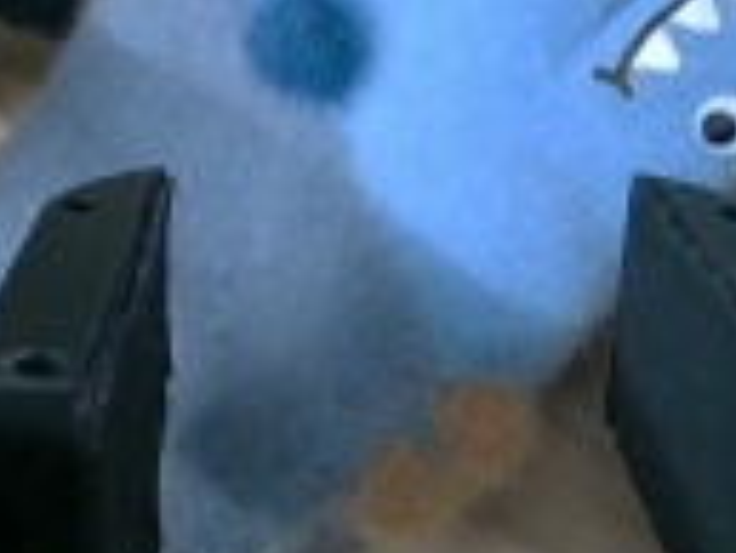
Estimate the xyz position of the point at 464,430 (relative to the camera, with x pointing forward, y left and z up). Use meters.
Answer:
(0.120, -0.009, -0.014)

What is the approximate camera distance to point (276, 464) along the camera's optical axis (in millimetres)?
125

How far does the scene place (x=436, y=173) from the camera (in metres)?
0.130

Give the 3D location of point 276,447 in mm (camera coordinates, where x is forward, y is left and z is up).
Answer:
(125, 9, -17)

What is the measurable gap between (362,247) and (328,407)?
0.017 meters

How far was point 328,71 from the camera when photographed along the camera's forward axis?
0.137 meters

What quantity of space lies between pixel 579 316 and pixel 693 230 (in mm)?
34

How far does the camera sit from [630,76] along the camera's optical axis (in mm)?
127

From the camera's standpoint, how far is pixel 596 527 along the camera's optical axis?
125 millimetres

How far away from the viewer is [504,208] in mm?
126

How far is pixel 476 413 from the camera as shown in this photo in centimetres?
12.1

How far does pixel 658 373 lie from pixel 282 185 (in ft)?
0.179

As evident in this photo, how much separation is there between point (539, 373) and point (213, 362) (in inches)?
1.32

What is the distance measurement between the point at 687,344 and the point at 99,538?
0.042 m

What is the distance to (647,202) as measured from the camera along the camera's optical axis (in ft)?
0.310

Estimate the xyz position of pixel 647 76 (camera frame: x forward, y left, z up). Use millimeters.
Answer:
(126, -28, 20)

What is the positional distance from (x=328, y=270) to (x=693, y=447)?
0.168ft

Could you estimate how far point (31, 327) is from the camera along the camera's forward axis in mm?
75
